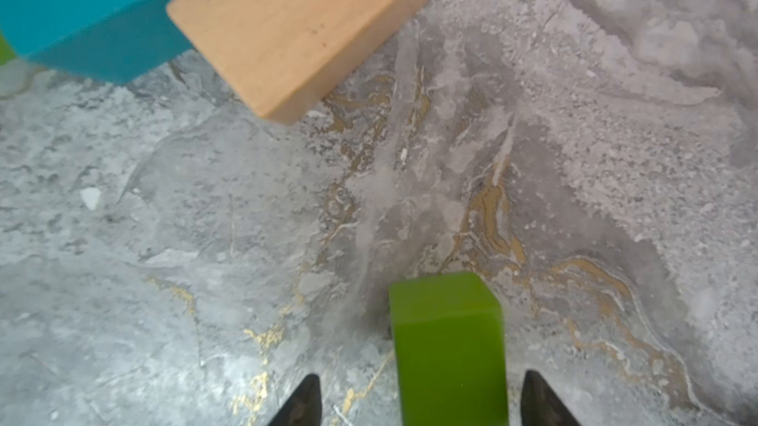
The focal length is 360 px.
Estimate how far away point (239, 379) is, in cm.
11.5
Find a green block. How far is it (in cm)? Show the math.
Location: (447, 311)
Edge pixels: (400, 402), (506, 391)
Apparent span = sqrt((506 - 400)^2 + (402 - 391)^2) = 107 px
Actual span: about 2.6 cm
Depth = focal length * actual span / apparent span = 360 * 2.6 / 107 = 8.7 cm
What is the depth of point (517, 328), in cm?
12.7
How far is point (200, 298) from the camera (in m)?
0.111
